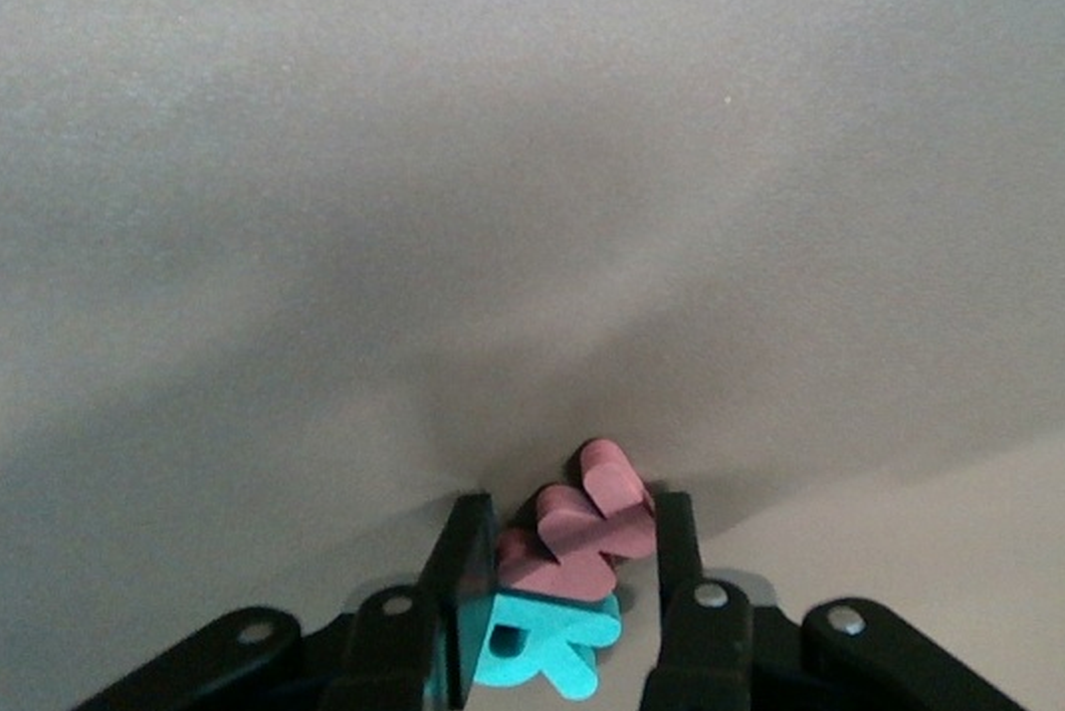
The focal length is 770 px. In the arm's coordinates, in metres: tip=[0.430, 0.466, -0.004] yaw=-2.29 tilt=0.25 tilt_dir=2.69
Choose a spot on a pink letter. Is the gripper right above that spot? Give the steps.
Pink letter: pixel (594, 536)
Where the gripper would land: (573, 530)
Gap right in the image ≈ 0.005 m
Gap up in the image ≈ 0.010 m
Image right, in the arm's axes = (cos(yaw), sin(yaw)) = (cos(-2.29), sin(-2.29)) = (-0.659, -0.752)
Image up, in the arm's axes = (-sin(yaw), cos(yaw)) = (0.752, -0.659)
Move = gap right × image right + gap up × image up = 0.005 × (-0.659, -0.752) + 0.010 × (0.752, -0.659) = (0.004, -0.010) m
Target = tip + move = (0.430, 0.466) + (0.004, -0.010) = (0.434, 0.456) m
Length of the move = √(0.004² + (-0.010)²) = 0.011 m
Lined up (within 0.02 m)? 0.011 < 0.02, so yes
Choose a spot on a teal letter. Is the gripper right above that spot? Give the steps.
Teal letter: pixel (548, 644)
Where the gripper would land: (573, 530)
Gap right in the image ≈ -0.005 m
Gap up in the image ≈ -0.018 m
Image right, in the arm's axes = (cos(yaw), sin(yaw)) = (cos(-2.29), sin(-2.29)) = (-0.659, -0.752)
Image up, in the arm's axes = (-sin(yaw), cos(yaw)) = (0.752, -0.659)
Move = gap right × image right + gap up × image up = -0.005 × (-0.659, -0.752) + (-0.018) × (0.752, -0.659) = (-0.010, 0.016) m
Target = tip + move = (0.430, 0.466) + (-0.010, 0.016) = (0.420, 0.482) m
Length of the move = √((-0.010)² + 0.016²) = 0.019 m
Lined up (within 0.02 m)? 0.019 < 0.02, so yes
